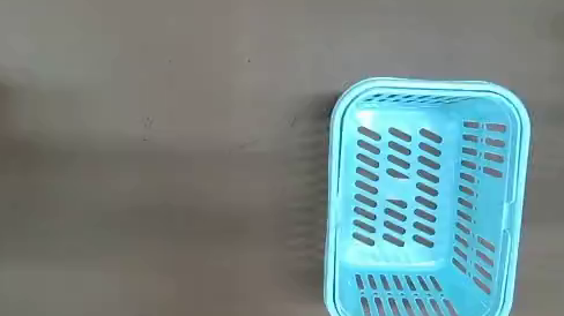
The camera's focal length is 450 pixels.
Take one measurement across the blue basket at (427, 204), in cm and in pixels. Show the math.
Physical span ≈ 20.1 cm
Edge pixels: (327, 206), (521, 212)
Span in the image = sqrt((521 - 327)^2 + (212 - 206)^2) = 194 px
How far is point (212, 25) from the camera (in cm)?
57.7
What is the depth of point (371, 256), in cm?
61.8
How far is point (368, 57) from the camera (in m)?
0.583
